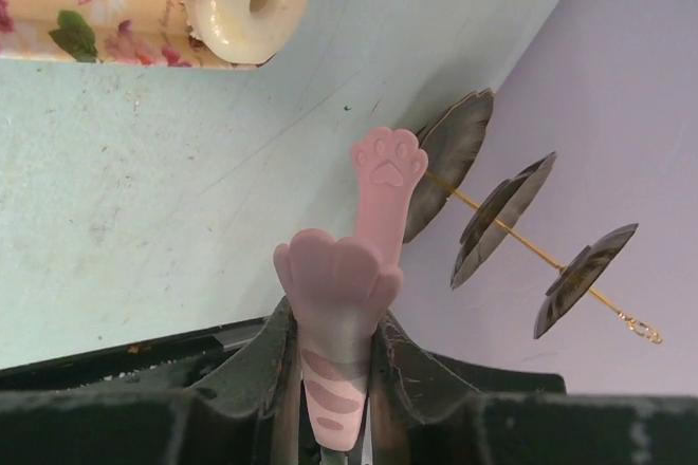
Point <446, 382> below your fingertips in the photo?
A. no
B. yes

B

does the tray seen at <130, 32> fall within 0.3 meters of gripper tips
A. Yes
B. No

A

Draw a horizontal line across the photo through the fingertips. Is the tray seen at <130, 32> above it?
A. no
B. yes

B

